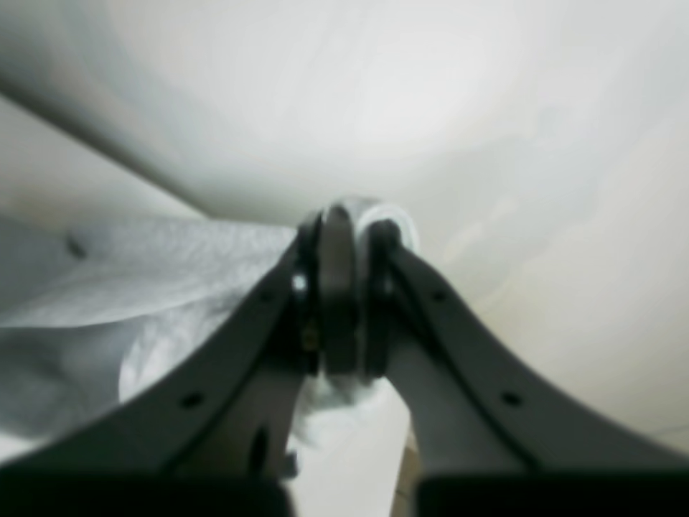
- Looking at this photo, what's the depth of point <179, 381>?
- 6.2 cm.
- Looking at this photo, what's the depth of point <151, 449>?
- 4.9 cm.
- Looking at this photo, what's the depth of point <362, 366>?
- 10.2 cm.
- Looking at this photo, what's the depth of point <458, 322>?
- 7.6 cm.
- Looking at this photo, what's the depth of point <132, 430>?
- 5.2 cm.
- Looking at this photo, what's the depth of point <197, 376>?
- 6.3 cm.
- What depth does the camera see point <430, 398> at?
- 7.6 cm.
